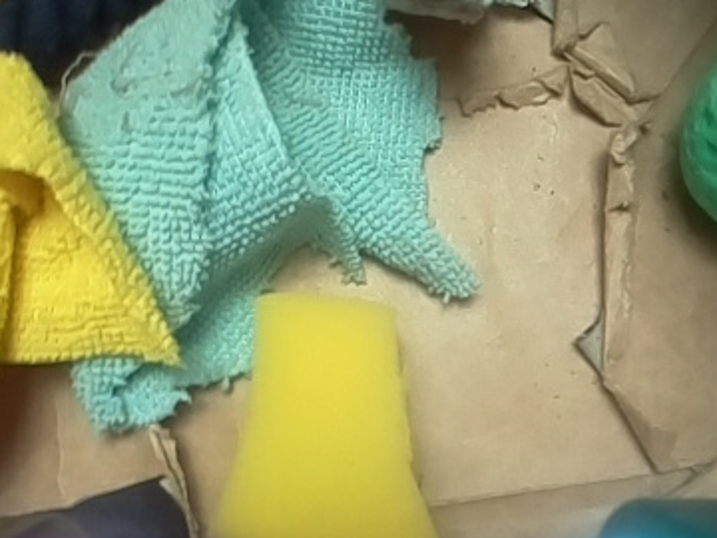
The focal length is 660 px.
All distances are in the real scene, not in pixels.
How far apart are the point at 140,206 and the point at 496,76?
0.08 metres

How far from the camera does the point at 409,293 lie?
145 millimetres

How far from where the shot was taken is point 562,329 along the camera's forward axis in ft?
0.47

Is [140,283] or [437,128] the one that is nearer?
[140,283]

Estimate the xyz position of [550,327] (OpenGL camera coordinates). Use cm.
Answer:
(4.2, -1.3, -14.4)

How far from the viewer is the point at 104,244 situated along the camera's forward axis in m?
0.11

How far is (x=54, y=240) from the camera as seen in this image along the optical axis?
0.11 meters

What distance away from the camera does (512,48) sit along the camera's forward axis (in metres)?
0.15

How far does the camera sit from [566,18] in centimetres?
14.8

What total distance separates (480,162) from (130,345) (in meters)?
0.09

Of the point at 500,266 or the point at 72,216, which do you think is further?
the point at 500,266

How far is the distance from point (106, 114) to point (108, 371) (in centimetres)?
4.7

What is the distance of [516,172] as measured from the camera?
0.15 meters

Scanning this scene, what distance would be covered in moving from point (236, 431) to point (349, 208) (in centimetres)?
5.3

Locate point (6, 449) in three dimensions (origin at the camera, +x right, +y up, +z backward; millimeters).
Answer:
(-77, -39, -136)

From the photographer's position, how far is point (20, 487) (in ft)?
0.45

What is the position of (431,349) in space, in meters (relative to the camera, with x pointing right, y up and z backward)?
(0.016, -0.017, -0.144)

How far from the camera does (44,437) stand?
13.7 cm

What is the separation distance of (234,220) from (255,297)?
0.03m

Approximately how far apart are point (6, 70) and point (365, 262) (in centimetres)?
7.8
